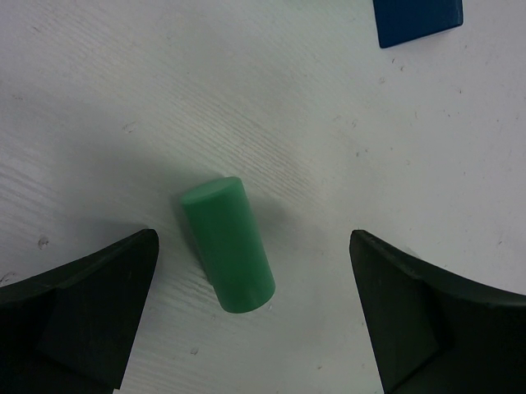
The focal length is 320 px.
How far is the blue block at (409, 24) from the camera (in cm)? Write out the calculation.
Real size ≈ 4.3 cm
Opposite edges: (376, 24), (462, 24)
Apparent size = 462 − 376 = 86 px
Distance from the camera = focal length × real size ÷ apparent size = 320 × 4.3 ÷ 86 = 16.0 cm
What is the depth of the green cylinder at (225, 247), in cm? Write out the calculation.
Real size ≈ 2.9 cm
Opposite edges: (199, 256), (260, 236)
Apparent size = √((260 − 199)² + (256 − 236)²) = 64 px
Distance from the camera = focal length × real size ÷ apparent size = 320 × 2.9 ÷ 64 = 14.5 cm
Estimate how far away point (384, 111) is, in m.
0.188
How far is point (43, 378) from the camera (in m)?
0.078
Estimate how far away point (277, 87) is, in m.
0.161
